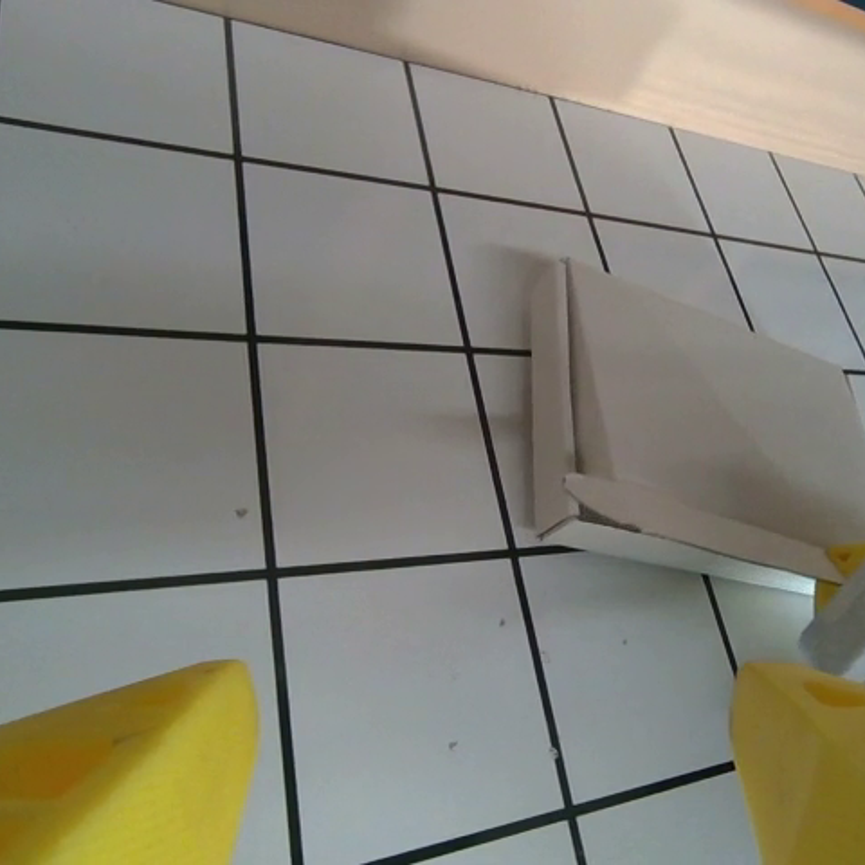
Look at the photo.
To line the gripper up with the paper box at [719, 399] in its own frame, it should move 11.4 centimetres right and 6.7 centimetres down.
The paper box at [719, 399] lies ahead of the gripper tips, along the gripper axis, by 25.3 centimetres.
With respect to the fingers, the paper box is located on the right.
